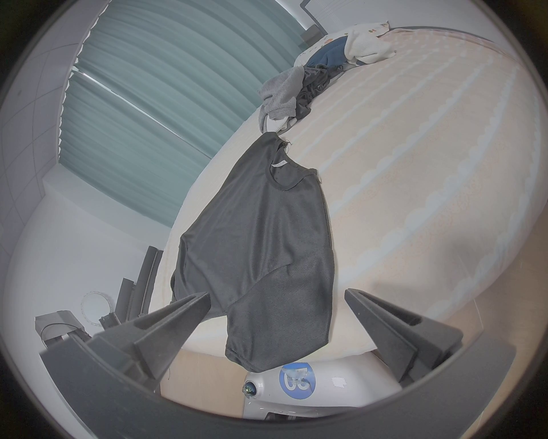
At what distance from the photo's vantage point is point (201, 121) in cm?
129.3

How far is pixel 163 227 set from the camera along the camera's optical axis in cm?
231.0

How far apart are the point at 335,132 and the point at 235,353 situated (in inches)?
15.67

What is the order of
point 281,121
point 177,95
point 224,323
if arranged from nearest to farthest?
point 224,323
point 281,121
point 177,95

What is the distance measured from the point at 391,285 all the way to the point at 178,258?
2.220 ft

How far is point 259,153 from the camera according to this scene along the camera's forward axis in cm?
39.3

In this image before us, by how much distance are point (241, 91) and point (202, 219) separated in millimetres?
1397

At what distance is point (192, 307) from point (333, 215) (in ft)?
0.549

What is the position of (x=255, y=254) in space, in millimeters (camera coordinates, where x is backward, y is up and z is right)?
(-236, -57, -29)

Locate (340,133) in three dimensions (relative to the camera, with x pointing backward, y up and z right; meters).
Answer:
(-0.229, 0.152, 0.119)

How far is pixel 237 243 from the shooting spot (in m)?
0.287

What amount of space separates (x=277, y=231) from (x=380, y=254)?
147 mm

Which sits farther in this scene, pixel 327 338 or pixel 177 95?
pixel 177 95

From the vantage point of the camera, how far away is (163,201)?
6.506ft

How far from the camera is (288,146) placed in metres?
0.340

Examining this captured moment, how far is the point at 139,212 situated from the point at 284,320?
2.956 m

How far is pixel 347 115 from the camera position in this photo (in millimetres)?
238

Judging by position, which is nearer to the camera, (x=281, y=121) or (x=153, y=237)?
(x=281, y=121)

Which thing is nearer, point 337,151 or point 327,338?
point 327,338

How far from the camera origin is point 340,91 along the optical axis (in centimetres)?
29.6

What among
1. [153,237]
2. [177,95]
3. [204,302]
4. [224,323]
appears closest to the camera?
[204,302]

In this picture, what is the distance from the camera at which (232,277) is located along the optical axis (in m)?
0.249

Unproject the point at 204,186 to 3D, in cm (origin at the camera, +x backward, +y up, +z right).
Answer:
(-87.6, 20.6, -43.9)
